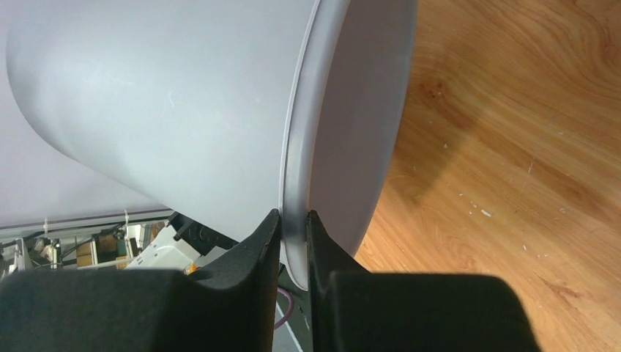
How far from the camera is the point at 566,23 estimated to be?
0.223 meters

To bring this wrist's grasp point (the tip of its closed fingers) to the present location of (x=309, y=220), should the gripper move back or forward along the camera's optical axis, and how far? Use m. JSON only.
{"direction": "back", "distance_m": 0.023}

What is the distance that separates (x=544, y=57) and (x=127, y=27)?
0.913ft

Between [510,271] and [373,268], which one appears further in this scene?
[373,268]

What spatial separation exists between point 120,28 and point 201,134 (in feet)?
0.226

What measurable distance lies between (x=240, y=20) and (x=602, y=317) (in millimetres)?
294

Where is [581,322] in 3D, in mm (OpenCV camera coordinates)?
(197, 106, 224)

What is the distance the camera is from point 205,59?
0.135m

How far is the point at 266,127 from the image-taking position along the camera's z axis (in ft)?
0.425

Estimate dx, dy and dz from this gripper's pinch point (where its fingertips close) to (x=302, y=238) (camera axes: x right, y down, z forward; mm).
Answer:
(4, 9, -8)

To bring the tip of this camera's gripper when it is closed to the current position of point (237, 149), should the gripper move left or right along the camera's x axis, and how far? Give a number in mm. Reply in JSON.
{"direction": "left", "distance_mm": 25}

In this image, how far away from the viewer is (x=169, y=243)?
0.470 metres

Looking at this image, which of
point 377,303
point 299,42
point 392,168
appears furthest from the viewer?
point 392,168

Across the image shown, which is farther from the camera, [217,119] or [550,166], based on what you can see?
[550,166]

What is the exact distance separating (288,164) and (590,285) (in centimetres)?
24.0

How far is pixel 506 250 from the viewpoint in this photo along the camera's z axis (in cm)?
26.1

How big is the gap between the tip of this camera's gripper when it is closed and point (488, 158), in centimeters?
20.4

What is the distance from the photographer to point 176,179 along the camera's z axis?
169 mm

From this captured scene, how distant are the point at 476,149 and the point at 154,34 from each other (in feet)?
0.853

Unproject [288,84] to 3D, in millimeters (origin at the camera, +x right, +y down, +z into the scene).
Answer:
(-8, -35, 124)

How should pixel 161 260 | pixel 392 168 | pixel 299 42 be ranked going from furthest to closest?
pixel 161 260 > pixel 392 168 > pixel 299 42

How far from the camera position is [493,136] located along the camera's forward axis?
26.5 centimetres

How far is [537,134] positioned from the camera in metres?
0.239

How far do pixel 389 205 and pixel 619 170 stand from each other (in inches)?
7.52

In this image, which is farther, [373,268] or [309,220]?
[373,268]

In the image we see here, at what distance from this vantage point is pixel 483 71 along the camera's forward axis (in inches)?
10.58

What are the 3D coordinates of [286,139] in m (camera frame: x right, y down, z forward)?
(-0.008, -0.014, 0.126)
